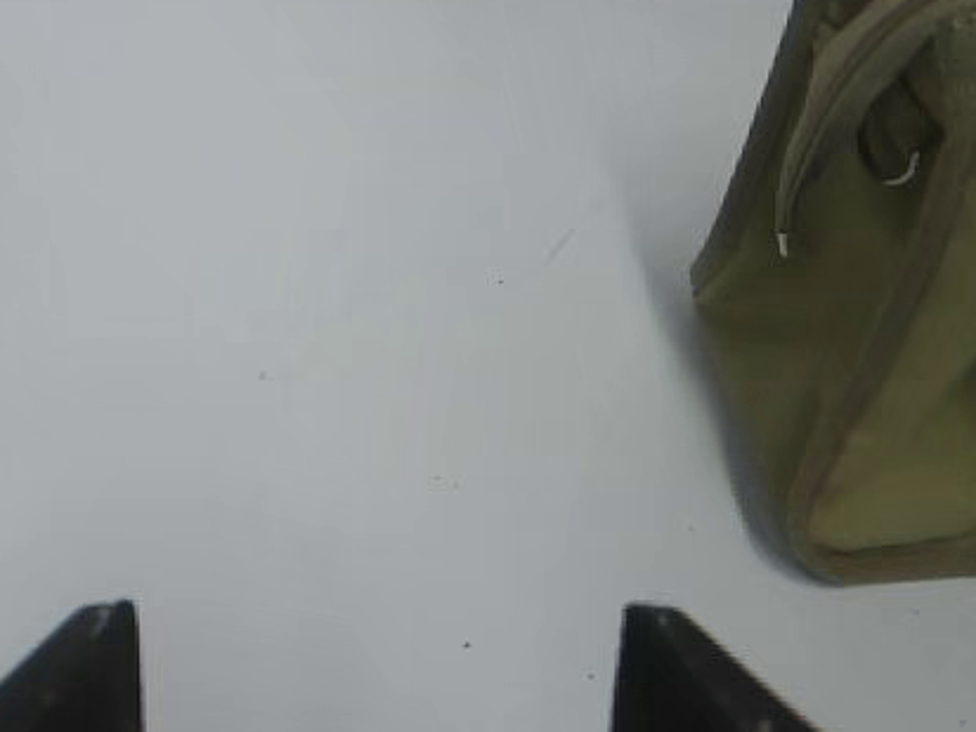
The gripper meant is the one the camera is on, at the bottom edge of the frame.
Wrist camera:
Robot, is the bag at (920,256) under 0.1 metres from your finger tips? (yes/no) no
